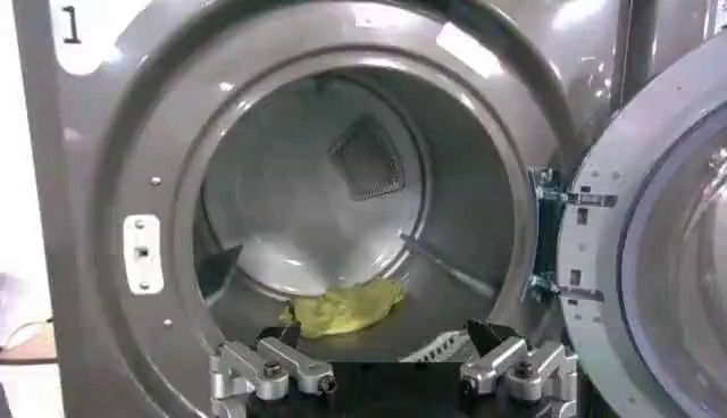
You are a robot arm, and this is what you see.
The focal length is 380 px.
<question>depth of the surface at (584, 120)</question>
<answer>19.6 centimetres</answer>
